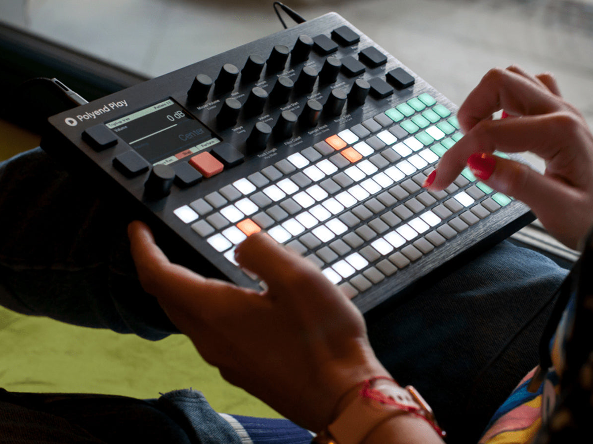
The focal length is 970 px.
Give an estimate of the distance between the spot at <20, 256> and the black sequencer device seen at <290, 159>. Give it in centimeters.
21.3 cm.
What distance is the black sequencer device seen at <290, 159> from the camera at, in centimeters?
67.0 cm.
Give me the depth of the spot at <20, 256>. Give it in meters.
0.710 m.
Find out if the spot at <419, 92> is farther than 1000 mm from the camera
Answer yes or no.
No.
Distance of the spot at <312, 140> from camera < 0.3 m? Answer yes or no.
No.
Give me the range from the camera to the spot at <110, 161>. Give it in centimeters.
63.3 cm.
